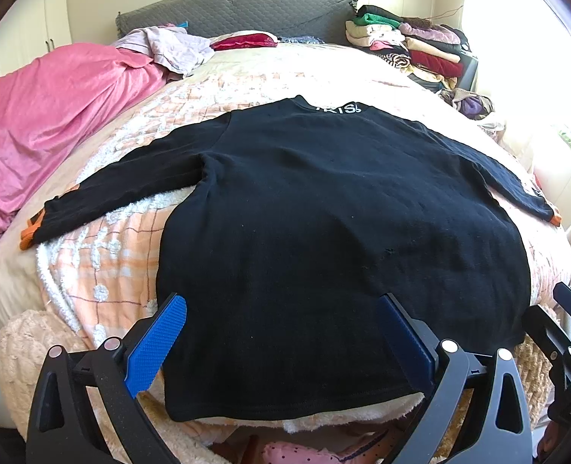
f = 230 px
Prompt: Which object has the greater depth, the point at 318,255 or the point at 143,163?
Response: the point at 143,163

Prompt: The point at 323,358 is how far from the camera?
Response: 15.2 cm

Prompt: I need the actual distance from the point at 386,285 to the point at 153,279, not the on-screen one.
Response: 19.8 cm

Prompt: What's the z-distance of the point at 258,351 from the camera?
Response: 15.1 cm

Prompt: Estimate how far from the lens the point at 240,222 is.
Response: 19.1 cm

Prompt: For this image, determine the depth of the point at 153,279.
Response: 17.9 cm

